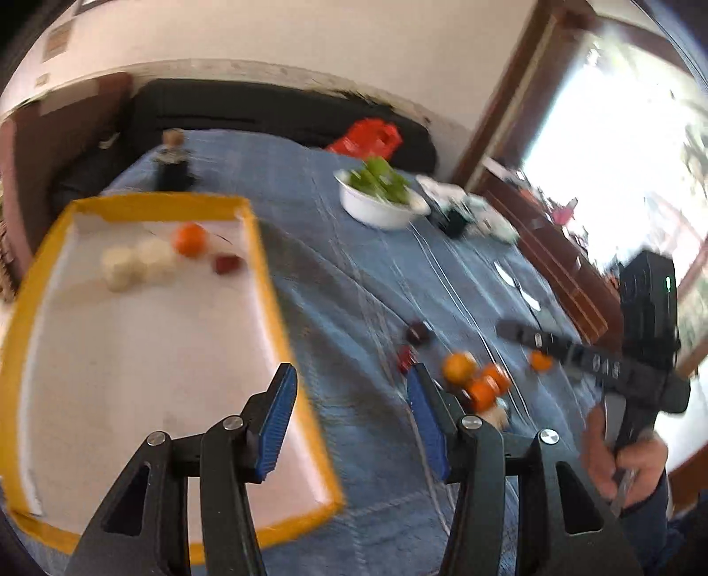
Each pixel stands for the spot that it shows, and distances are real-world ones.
Give me the direct distance from the spot at pixel [297, 186] to the spot at pixel [163, 369]. 14.6 in
quick q: the spot at pixel [163, 369] farther from cam than the spot at pixel [376, 252]? Reply YES or NO. NO
I'd like the distance from the camera to the spot at pixel [190, 110]. 38.6 in
which of the spot at pixel [169, 378] and the spot at pixel [297, 186] does the camera see from farther away the spot at pixel [297, 186]
Would the spot at pixel [242, 443] be more than 5 in from the camera in this shot? Reply YES or NO. NO
How far back from the lens is the spot at pixel [355, 153]? 40.4 in
